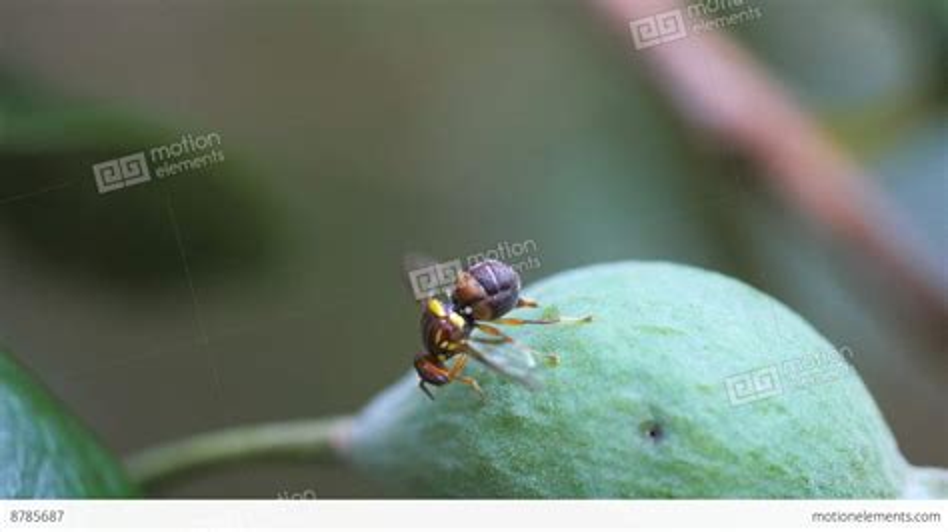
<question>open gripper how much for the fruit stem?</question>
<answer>2 mm</answer>
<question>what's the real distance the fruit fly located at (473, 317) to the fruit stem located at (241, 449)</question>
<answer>17 mm</answer>
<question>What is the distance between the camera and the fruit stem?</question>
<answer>91 mm</answer>
